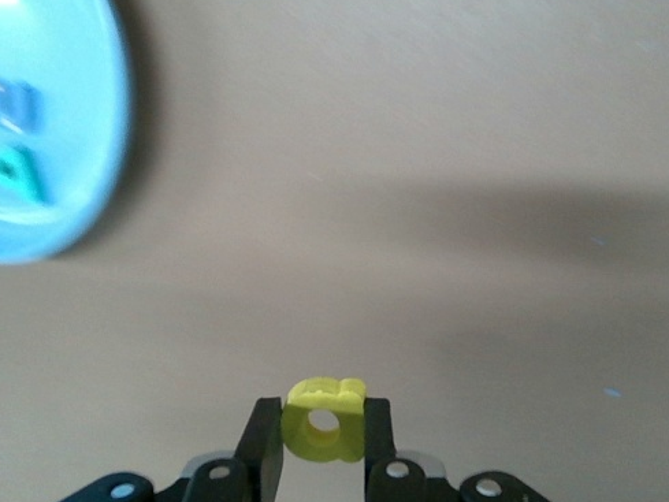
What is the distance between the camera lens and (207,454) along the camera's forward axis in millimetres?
316

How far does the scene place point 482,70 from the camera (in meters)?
0.214

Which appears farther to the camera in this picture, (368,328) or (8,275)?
(8,275)

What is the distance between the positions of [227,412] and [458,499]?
21.6 cm

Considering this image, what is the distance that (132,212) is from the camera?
28.4cm

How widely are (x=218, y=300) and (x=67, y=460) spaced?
0.567ft

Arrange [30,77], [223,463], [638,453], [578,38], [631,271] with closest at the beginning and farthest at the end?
[223,463] < [578,38] < [631,271] < [638,453] < [30,77]

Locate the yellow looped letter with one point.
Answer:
(322, 421)

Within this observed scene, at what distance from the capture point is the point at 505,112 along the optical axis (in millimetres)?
216

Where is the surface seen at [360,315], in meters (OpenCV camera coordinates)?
(0.013, 0.032, 0.264)

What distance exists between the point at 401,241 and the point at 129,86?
0.504 ft

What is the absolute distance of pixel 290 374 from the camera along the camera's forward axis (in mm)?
286

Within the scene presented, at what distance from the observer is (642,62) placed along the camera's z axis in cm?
19.6

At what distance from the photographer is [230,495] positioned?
0.366ft

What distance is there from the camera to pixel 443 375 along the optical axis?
260mm

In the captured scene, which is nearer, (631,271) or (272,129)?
(631,271)

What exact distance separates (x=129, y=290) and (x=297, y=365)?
0.104 meters

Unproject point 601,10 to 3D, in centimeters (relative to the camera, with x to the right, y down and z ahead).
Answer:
(10.2, -9.3, 19.5)
